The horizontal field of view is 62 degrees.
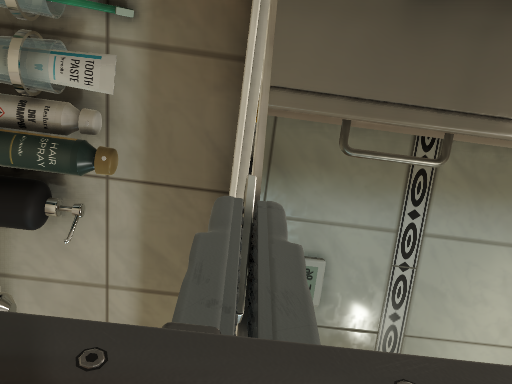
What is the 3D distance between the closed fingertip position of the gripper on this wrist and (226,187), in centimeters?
49.9

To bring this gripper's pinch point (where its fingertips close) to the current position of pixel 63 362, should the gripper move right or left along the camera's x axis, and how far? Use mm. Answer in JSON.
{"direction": "left", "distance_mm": 26}

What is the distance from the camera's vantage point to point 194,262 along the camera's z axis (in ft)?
0.38

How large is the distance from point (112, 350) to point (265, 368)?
2.5 centimetres

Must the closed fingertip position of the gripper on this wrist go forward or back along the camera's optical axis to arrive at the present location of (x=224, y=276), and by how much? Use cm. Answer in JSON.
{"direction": "back", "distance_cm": 5.2}

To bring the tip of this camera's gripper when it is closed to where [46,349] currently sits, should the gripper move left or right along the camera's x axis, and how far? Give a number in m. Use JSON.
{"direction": "left", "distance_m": 0.029}

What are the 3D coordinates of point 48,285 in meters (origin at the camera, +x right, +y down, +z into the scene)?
(-0.353, 0.159, 0.730)

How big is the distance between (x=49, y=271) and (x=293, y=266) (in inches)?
27.77

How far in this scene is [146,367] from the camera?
6.6 cm

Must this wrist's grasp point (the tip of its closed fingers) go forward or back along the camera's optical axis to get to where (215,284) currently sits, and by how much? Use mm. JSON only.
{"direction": "back", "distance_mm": 56}

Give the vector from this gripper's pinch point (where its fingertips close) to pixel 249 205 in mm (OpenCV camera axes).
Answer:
(1, -6, 2)

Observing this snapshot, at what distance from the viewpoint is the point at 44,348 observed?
0.07 m

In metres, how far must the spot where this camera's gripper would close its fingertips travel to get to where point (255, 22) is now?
0.33

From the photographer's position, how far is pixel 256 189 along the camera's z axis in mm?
185

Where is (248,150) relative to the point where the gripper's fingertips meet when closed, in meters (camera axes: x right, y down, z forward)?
(-0.006, -0.061, 0.347)

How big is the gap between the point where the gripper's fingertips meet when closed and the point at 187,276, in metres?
0.06

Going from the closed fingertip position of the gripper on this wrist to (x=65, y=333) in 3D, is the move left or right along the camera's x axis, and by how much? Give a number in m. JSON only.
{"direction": "left", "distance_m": 0.028}

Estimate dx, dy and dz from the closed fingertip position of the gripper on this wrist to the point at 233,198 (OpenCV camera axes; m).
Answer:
(-0.005, -0.009, -0.008)

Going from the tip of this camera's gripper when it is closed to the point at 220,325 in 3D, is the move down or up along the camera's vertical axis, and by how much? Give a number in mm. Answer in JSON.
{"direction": "down", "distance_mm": 18}

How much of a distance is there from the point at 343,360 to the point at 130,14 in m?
0.57
